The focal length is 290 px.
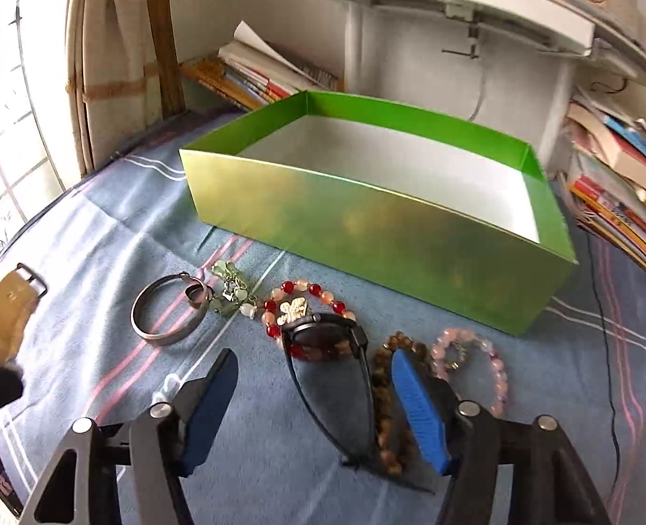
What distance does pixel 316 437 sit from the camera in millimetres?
125

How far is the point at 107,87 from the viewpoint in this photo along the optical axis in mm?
292

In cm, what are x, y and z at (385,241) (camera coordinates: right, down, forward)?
(3.6, -1.2, 16.6)

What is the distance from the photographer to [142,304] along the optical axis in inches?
7.07

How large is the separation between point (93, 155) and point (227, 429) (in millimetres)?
476

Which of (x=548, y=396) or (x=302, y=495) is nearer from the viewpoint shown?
(x=302, y=495)

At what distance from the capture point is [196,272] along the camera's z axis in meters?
0.202

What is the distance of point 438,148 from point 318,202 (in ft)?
0.666

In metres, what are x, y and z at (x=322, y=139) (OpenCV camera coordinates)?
(0.000, -0.152, 0.337)

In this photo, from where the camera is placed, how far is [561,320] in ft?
0.551

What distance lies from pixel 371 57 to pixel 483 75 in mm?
203

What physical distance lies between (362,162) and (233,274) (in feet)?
0.674

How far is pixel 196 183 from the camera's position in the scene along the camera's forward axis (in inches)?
8.22

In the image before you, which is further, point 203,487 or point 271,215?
point 271,215

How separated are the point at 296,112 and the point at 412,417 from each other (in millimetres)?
332

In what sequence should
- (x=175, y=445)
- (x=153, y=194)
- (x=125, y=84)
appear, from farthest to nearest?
(x=125, y=84)
(x=153, y=194)
(x=175, y=445)

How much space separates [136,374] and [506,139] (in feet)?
1.264

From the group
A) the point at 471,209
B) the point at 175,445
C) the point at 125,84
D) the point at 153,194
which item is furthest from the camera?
the point at 125,84

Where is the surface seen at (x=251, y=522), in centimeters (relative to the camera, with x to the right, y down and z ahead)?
(-3.3, 12.0, 9.1)

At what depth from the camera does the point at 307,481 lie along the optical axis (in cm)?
10.8

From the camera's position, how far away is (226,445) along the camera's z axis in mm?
119

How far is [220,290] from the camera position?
0.191 meters
